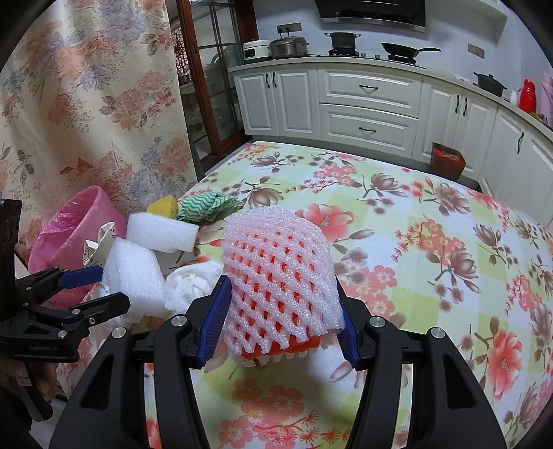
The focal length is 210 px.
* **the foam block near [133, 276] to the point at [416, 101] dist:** 1.59 m
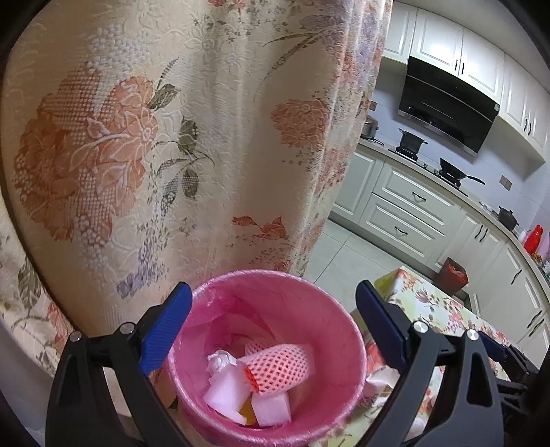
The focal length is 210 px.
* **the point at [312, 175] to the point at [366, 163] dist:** 1.48 m
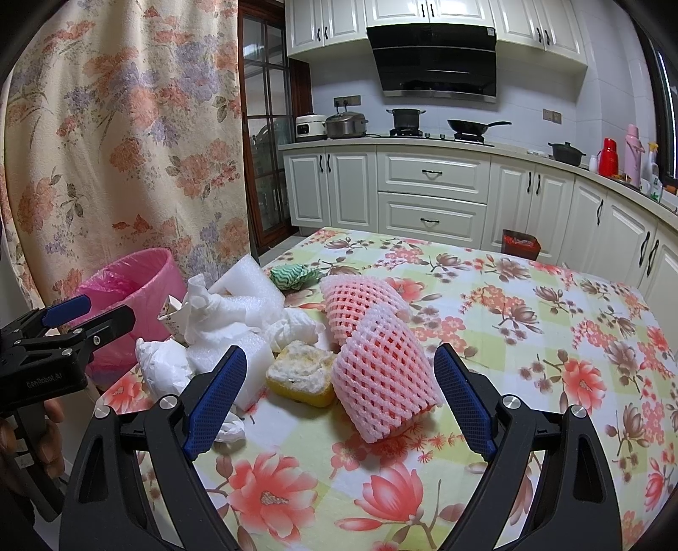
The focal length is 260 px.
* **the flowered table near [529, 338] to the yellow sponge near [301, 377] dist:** 0.28 m
